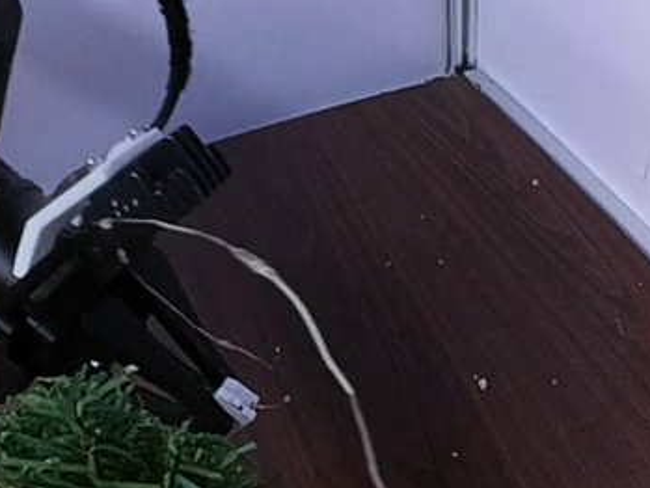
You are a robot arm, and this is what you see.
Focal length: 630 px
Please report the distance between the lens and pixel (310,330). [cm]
44.7
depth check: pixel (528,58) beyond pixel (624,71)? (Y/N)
Y
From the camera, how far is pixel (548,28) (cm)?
54.9
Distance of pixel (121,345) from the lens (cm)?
24.1
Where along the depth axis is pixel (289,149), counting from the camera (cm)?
61.0
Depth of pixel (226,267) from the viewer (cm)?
50.3
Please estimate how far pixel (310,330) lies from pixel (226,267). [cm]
9.8
